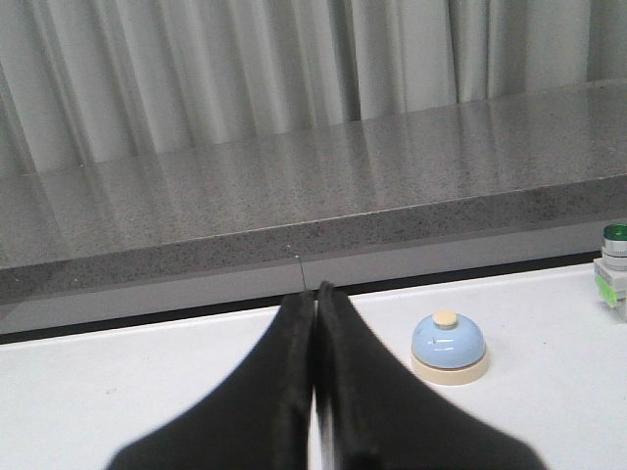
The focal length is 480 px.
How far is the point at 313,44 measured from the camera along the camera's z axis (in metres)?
1.055

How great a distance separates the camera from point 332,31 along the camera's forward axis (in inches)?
40.68

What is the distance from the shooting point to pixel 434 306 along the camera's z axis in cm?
49.4

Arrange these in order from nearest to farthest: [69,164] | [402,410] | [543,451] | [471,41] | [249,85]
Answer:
[402,410] < [543,451] < [471,41] < [249,85] < [69,164]

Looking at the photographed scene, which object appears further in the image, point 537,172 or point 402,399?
point 537,172

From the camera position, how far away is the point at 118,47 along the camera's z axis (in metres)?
1.081

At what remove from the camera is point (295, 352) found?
0.296 ft

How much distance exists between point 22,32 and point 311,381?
1.242 meters

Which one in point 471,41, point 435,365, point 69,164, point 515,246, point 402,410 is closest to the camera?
point 402,410

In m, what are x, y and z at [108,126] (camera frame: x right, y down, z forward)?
(-0.483, -0.203, 1.134)

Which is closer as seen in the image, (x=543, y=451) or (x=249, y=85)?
(x=543, y=451)

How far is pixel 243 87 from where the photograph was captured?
3.659ft

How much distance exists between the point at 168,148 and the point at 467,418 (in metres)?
1.153

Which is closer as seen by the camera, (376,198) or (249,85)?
(376,198)

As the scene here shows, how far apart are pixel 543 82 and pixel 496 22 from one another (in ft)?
0.643

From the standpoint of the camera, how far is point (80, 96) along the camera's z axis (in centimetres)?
109.1

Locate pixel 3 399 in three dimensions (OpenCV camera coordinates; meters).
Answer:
(-0.306, 0.183, 0.475)

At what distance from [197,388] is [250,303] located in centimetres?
13.9

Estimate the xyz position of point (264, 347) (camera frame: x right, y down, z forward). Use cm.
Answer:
(-1.0, 2.6, 9.2)

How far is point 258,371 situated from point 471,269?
0.491 metres

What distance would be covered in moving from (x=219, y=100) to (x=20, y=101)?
45.5 cm

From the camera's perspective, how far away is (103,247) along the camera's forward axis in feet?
1.831

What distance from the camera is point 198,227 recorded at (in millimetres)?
566
